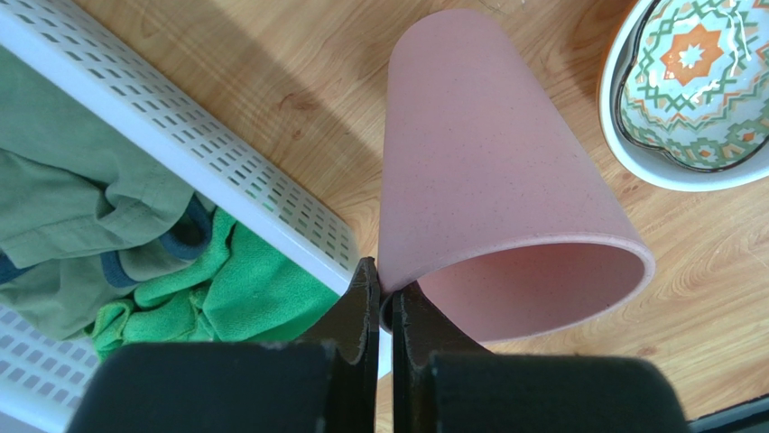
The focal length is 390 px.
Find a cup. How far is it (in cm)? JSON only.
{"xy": [487, 180], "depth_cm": 10.6}
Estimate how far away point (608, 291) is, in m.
0.134
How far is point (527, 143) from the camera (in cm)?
11.5
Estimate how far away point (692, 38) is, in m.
0.198
